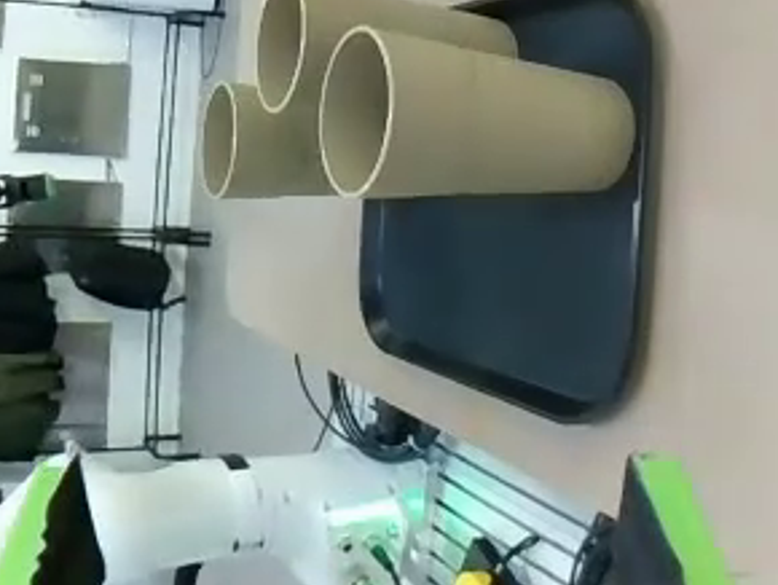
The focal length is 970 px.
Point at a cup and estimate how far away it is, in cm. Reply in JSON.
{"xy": [425, 116], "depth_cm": 45.4}
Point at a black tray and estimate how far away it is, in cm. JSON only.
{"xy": [508, 296], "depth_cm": 63.1}
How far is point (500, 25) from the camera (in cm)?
62.6
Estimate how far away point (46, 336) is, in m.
4.070
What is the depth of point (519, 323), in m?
0.617
